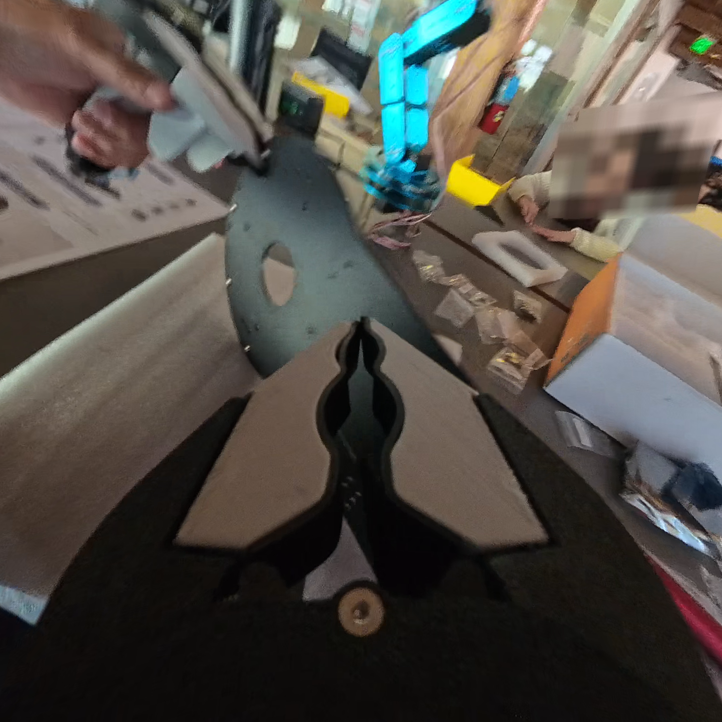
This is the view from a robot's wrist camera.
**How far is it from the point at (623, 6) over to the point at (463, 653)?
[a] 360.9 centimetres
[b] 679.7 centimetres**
[b] 679.7 centimetres

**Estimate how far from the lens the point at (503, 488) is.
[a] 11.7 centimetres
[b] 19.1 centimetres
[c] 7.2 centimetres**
[c] 7.2 centimetres

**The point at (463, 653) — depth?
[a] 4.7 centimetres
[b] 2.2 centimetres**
[a] 4.7 centimetres

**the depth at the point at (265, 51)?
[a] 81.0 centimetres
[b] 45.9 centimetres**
[b] 45.9 centimetres

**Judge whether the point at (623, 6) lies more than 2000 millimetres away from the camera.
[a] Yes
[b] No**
[a] Yes

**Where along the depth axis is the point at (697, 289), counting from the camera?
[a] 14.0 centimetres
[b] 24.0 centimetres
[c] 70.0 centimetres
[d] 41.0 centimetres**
[c] 70.0 centimetres

